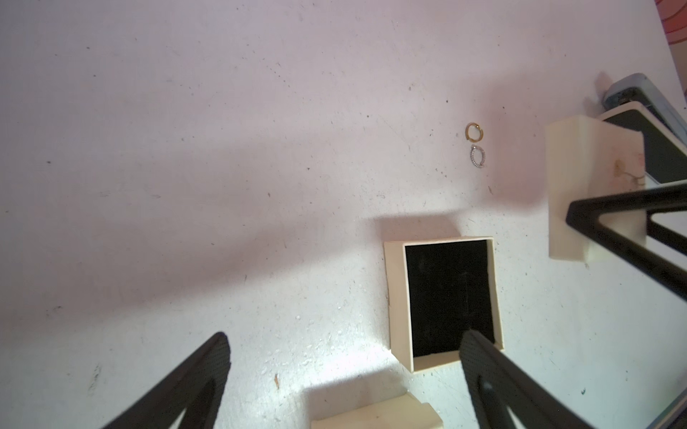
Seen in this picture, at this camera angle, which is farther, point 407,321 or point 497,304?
point 497,304

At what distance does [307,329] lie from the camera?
0.579 ft

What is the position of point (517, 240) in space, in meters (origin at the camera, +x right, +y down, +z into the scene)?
(0.173, 0.027, 0.240)

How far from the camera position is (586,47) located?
1.006ft

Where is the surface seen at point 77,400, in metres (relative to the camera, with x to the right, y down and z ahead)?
(-0.153, 0.102, 0.137)

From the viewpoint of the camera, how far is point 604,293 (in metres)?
0.268

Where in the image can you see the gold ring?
[467,131]

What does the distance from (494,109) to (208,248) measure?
0.291m

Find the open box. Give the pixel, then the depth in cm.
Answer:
(396,297), 18.2 cm

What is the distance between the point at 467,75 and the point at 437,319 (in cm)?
22.4

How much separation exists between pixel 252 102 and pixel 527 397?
0.683 ft

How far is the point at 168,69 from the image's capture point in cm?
16.8

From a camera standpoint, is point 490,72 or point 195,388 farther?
point 490,72

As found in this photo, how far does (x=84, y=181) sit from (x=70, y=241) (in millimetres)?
34

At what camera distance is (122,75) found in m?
0.160

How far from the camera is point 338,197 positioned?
19.3 cm

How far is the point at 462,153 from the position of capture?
0.232 meters

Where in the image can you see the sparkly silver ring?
(474, 158)

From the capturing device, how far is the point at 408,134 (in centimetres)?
21.8

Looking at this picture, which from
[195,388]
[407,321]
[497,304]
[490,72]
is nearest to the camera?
[195,388]

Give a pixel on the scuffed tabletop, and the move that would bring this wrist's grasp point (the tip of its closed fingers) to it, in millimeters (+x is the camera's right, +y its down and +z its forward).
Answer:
[185,148], offset (-110, -91, 71)
